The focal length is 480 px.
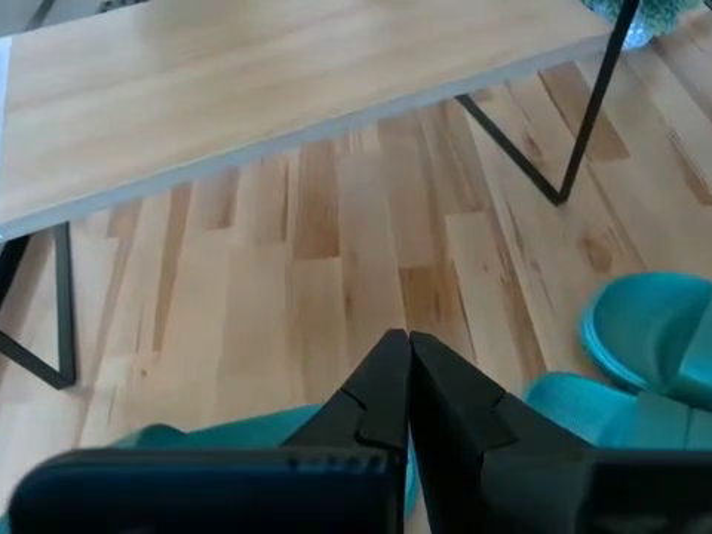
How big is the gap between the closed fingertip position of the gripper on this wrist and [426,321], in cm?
24.0

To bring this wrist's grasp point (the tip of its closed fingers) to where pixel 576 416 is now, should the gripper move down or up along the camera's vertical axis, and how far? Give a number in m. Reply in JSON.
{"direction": "down", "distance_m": 0.069}

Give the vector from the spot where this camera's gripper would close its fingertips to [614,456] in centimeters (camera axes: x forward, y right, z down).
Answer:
(-7.4, 0.6, -0.6)

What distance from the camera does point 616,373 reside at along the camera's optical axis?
0.29m

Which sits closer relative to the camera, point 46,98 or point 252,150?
point 252,150

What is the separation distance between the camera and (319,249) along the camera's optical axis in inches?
15.51

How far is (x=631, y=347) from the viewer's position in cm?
29.9

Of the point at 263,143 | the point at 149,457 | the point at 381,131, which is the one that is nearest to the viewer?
the point at 149,457

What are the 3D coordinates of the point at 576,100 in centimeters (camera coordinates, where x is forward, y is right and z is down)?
(47.5, 22.2, -16.8)

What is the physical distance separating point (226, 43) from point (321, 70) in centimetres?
7.4

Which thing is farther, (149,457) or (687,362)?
(687,362)

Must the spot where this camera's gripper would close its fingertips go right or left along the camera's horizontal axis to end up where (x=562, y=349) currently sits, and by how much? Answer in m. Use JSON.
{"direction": "right", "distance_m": 0.128}

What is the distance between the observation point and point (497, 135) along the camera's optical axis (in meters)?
0.45

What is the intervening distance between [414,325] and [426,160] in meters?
0.17

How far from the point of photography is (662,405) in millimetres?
246

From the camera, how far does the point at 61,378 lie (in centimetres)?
33.0

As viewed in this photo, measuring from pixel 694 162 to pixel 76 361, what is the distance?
53.1 centimetres

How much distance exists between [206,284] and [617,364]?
299 mm

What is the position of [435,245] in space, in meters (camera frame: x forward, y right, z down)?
(0.386, 0.064, -0.017)

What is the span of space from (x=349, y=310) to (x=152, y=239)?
190mm

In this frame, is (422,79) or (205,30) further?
(205,30)

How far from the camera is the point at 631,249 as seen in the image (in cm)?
36.4

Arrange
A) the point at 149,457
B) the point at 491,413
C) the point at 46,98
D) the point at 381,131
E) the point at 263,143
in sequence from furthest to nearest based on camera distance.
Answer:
the point at 381,131 → the point at 46,98 → the point at 263,143 → the point at 491,413 → the point at 149,457

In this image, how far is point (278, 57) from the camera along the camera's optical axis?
29.1 centimetres

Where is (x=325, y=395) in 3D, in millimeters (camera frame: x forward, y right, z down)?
(320, -20, 85)

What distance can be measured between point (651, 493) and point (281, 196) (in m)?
0.42

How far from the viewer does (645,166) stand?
0.41 meters
